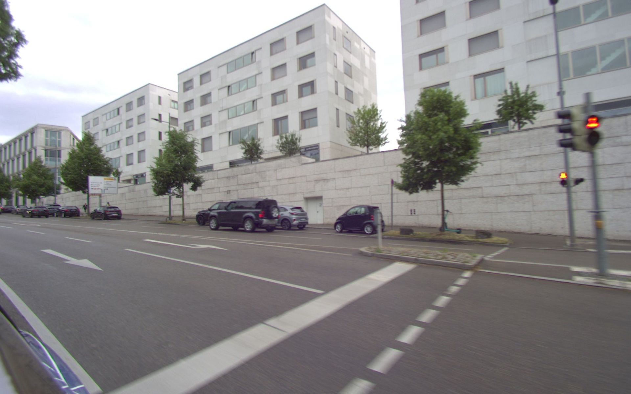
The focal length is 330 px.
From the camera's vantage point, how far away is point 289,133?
3594 centimetres

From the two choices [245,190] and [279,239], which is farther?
[245,190]

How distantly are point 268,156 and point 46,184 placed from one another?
37.4 metres

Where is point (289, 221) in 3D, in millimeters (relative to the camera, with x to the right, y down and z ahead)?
(-1288, 1516, 20116)

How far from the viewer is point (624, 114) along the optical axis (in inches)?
826

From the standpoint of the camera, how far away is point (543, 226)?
18.6m

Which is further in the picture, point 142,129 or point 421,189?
point 142,129

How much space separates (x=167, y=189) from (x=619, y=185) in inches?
1201

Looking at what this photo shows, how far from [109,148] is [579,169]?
2702 inches

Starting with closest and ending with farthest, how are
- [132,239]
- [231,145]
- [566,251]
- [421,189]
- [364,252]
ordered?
1. [364,252]
2. [566,251]
3. [132,239]
4. [421,189]
5. [231,145]

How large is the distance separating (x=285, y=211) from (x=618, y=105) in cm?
2196

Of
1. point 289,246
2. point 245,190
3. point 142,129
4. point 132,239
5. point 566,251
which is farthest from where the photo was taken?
point 142,129

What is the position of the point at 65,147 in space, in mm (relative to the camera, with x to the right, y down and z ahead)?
(-53801, -10369, 71962)

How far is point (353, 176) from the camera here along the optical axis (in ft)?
84.4

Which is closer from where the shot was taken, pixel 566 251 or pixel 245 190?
pixel 566 251

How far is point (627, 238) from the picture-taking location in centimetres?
1662

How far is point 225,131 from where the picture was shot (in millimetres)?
42127

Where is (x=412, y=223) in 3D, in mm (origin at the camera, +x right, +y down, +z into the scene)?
(7131, 1854, 22944)

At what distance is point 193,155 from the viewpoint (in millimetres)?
28864

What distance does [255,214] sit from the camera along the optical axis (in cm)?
1796

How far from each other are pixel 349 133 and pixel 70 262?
31.9m

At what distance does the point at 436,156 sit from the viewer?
1515 centimetres

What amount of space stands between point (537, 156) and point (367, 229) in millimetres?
10821
